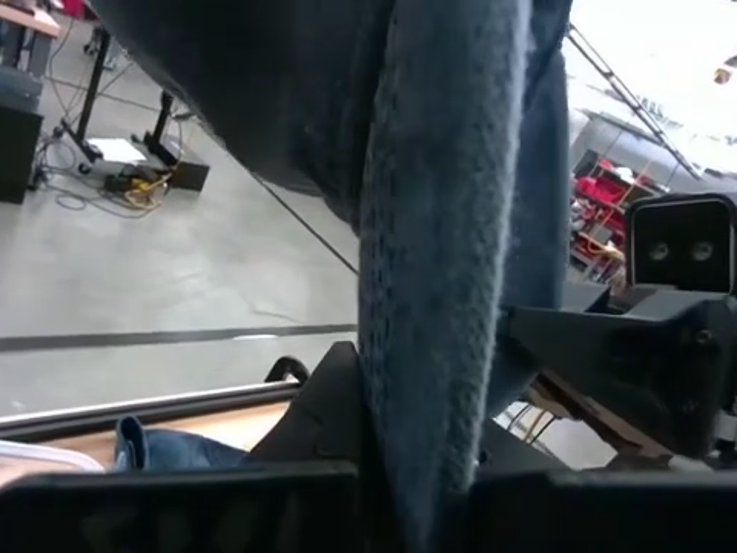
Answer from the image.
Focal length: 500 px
Which of the two, point (x=103, y=326) or the hat near (x=438, y=231), is further from the camera? -> Point (x=103, y=326) is further.
Which of the two, point (x=700, y=404) or point (x=54, y=455), is further from the camera? -> Point (x=54, y=455) is further.
Which of the two, point (x=25, y=140) or point (x=267, y=208), is further from the camera? -> Point (x=267, y=208) is further.
How far is point (x=129, y=298) from where the picture was taken, in feet? -> About 7.2 feet.
Let me check the distance from point (x=158, y=314) to point (x=129, y=298). Use feet. -> roughly 0.5 feet
How much distance separates the camera from point (x=158, y=314), in feet? -> Roughly 7.2 feet.
Estimate the real-world distance between point (x=700, y=404) and point (x=103, y=326). Use feet. -> I get 7.0 feet.
